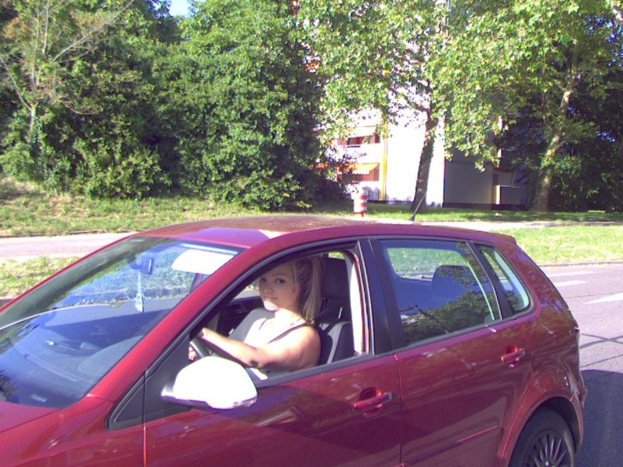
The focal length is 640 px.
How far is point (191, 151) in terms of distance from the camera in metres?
21.8

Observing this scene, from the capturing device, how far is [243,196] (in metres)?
21.6

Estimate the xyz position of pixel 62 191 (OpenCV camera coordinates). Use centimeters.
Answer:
(-740, -121, 1901)

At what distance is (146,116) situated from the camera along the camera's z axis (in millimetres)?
21506

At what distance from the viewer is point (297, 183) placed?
2265 centimetres

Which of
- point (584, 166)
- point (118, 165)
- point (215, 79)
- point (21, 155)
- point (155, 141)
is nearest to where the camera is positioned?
point (21, 155)

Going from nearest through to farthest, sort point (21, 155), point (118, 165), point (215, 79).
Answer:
point (21, 155) < point (118, 165) < point (215, 79)

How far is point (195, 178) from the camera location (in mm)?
21894

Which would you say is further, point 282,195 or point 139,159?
point 282,195

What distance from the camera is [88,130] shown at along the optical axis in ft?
65.5

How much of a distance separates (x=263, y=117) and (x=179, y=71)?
11.3 ft

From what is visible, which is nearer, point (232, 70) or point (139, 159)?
point (139, 159)

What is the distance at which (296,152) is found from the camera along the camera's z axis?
2363 centimetres

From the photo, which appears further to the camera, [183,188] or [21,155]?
[183,188]

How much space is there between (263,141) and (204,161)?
2173mm

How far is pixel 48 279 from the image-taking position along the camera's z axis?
297 cm

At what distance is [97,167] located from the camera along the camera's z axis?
1992cm

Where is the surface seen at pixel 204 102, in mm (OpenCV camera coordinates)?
(-3704, -4330, 21947)

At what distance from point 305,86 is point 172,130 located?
528cm

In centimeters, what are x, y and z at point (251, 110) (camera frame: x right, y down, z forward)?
(-211, -412, 2227)

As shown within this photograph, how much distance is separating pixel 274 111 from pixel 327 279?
19092mm

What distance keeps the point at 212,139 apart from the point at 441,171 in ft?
87.3

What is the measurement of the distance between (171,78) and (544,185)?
74.0 ft
